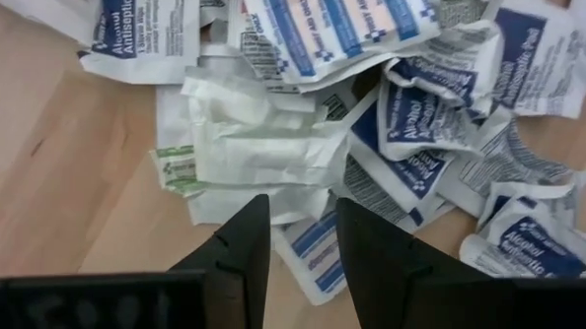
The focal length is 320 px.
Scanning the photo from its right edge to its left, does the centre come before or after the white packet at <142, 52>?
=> before
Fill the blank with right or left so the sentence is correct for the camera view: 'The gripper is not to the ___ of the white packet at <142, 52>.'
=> left
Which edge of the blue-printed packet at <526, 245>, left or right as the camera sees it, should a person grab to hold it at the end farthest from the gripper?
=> right
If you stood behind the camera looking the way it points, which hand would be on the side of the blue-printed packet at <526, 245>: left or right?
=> right
